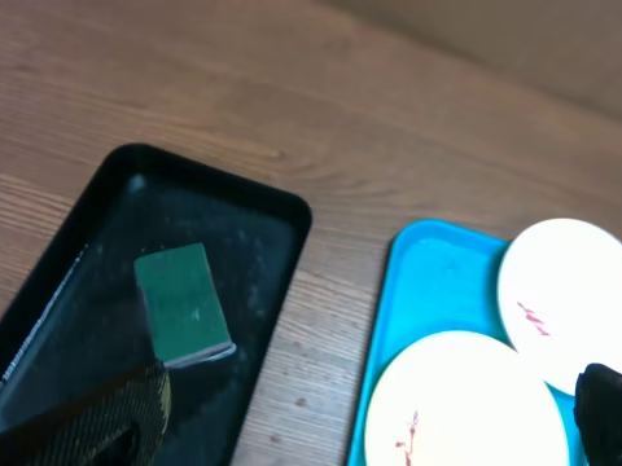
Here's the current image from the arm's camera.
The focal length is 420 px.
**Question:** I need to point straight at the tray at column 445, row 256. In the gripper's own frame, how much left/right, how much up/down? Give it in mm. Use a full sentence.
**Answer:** To line the gripper up with the tray at column 445, row 256 in its own frame, it should move 76 millimeters to the right and 146 millimeters down.

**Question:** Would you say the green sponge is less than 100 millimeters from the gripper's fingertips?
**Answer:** no

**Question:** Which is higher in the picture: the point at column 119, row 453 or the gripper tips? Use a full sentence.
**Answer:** In the picture, the gripper tips appear higher than the point at column 119, row 453.

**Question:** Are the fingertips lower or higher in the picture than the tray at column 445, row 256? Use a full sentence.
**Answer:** The fingertips are lower in the picture.

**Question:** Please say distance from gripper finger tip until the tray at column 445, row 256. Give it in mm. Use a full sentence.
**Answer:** The Euclidean distance from the gripper fingertips to the tray at column 445, row 256 is 360 millimeters.

